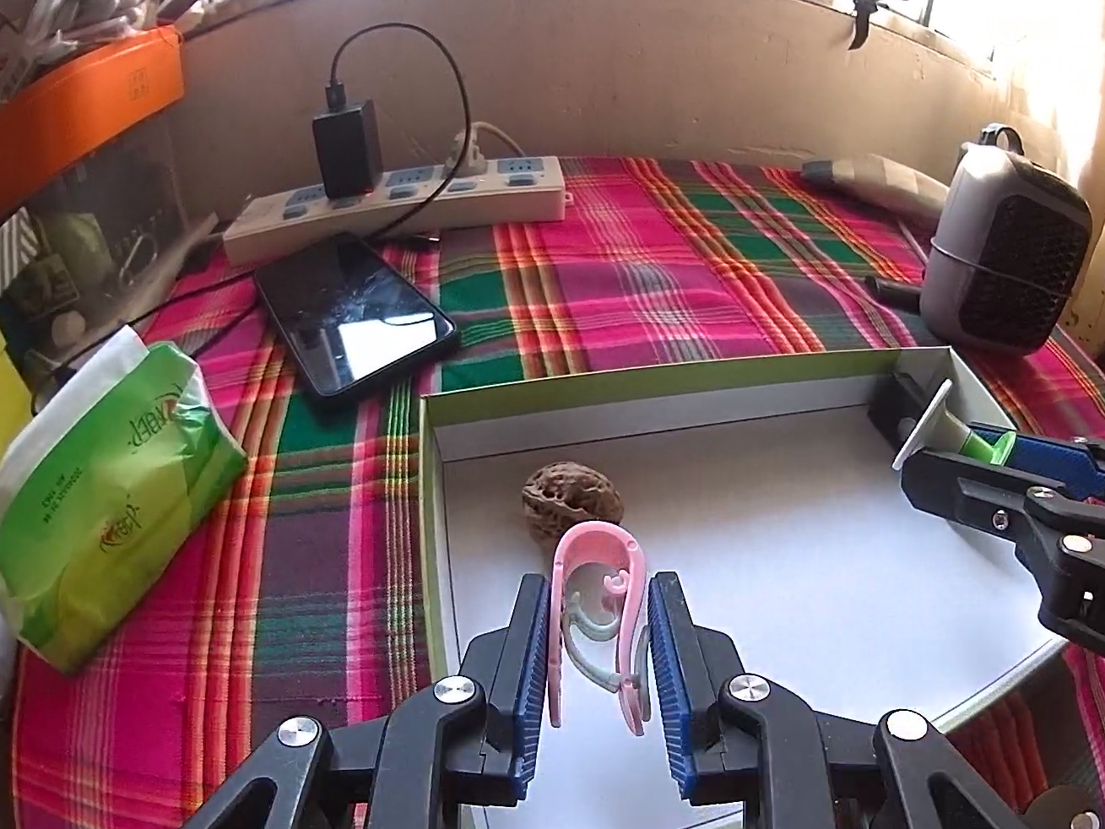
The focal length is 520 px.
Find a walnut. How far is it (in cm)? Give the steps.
Position in the image: (567, 494)
Edge pixels: (526, 516), (611, 483)
Size in the image = √((611 - 526)² + (516 - 483)²) = 91 px
Actual size ≈ 2.8 cm
Distance from the camera = focal length × actual size / size in the image = 520 × 2.8 / 91 = 16.0 cm
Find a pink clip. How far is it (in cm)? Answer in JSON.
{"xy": [591, 544], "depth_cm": 12.3}
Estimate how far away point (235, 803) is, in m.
0.047
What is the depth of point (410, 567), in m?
0.165
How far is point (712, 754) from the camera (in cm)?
6.9
